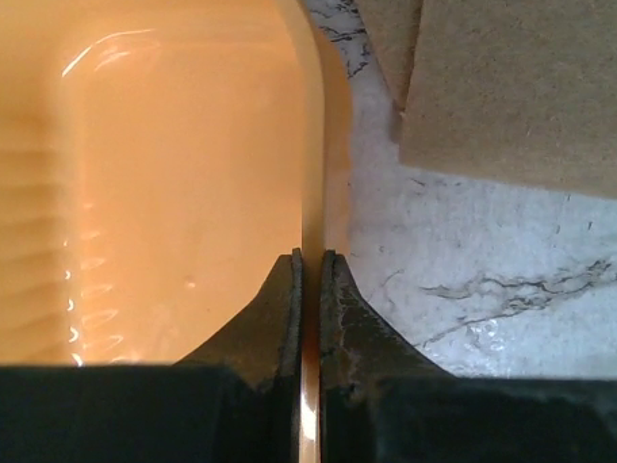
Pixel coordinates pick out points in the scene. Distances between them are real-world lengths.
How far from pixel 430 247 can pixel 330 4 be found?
117 millimetres

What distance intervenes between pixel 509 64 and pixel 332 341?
0.167 m

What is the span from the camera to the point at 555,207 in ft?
0.762

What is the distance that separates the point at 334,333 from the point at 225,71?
0.491ft

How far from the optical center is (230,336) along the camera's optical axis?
0.293 feet

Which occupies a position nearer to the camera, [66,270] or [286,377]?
[286,377]

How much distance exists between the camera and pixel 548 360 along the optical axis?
0.802 ft

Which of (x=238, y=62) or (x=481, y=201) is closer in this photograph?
(x=238, y=62)

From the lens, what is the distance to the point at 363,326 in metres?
0.092

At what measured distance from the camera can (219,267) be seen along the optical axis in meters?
0.228

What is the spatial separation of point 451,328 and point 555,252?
5.8 cm

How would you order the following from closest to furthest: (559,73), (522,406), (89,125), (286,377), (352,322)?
1. (522,406)
2. (286,377)
3. (352,322)
4. (559,73)
5. (89,125)

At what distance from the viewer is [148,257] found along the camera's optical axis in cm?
23.6

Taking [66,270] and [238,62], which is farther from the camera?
[66,270]

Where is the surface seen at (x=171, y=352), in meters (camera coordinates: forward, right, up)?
(0.242, -0.061, -0.054)

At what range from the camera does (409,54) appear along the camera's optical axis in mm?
220

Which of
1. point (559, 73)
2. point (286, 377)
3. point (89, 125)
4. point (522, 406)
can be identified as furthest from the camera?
point (89, 125)

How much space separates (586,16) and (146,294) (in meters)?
0.217

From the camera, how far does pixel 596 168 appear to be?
8.50 inches

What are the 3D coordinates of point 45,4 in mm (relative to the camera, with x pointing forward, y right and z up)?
(193, -97, 84)

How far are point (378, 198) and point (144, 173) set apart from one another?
104 mm

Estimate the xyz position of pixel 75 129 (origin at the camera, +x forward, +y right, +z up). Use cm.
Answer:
(23.4, -10.3, 4.5)

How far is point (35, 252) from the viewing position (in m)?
0.234
